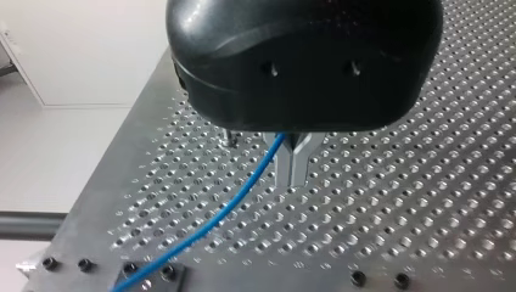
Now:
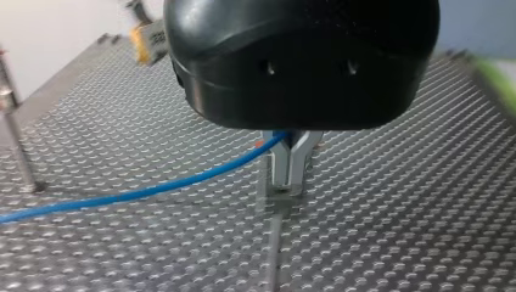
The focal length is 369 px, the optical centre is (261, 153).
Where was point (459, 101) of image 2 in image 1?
out of view
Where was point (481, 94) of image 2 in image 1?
out of view
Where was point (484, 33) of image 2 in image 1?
out of view
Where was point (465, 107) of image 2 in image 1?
out of view
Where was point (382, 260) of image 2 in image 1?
out of view
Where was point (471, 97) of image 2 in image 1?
out of view
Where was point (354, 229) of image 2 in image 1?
out of view
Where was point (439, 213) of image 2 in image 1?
out of view
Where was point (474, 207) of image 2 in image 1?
out of view
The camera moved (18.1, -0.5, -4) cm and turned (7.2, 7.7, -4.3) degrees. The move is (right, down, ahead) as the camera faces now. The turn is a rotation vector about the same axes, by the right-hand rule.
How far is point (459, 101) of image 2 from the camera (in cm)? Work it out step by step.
Match in image 1: out of view, so can't triangulate
Estimated depth ≈ 64.6 cm
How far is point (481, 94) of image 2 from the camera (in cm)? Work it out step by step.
Match in image 1: out of view, so can't triangulate
Estimated depth ≈ 67.5 cm
